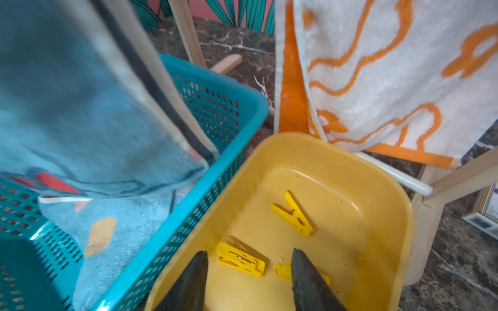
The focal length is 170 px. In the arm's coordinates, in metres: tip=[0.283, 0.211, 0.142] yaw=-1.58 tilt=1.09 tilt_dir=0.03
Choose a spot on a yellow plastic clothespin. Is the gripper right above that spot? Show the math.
Yellow plastic clothespin: pixel (282, 273)
Going straight down, the gripper lands at: (256, 276)
Error right in the image ≈ 0.029 m
Error up in the image ≈ 0.003 m
Image right, in the arm's axes = (cos(yaw), sin(yaw)) = (cos(-1.58), sin(-1.58)) = (-0.009, -1.000)
Image up, in the arm's axes = (-sin(yaw), cos(yaw)) = (1.000, -0.009)
Move = error right × image right + error up × image up = 0.029 × (-0.009, -1.000) + 0.003 × (1.000, -0.009) = (0.003, -0.029) m
Target = tip + move = (0.283, 0.211) + (0.003, -0.029) = (0.286, 0.182) m
Distance to move = √(0.003² + (-0.029)²) = 0.029 m
Lined up (within 0.02 m)? 0.029 ≥ 0.02, so no
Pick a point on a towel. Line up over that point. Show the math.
Towel: pixel (386, 79)
Going straight down, the gripper lands at: (256, 276)
Error right in the image ≈ 0.110 m
Error up in the image ≈ 0.113 m
Image right, in the arm's axes = (cos(yaw), sin(yaw)) = (cos(-1.58), sin(-1.58)) = (-0.009, -1.000)
Image up, in the arm's axes = (-sin(yaw), cos(yaw)) = (1.000, -0.009)
Move = error right × image right + error up × image up = 0.110 × (-0.009, -1.000) + 0.113 × (1.000, -0.009) = (0.112, -0.111) m
Target = tip + move = (0.283, 0.211) + (0.112, -0.111) = (0.395, 0.100) m
Distance to move = √(0.112² + (-0.111)²) = 0.158 m
Lined up to begin with (within 0.02 m)? 0.158 ≥ 0.02, so no
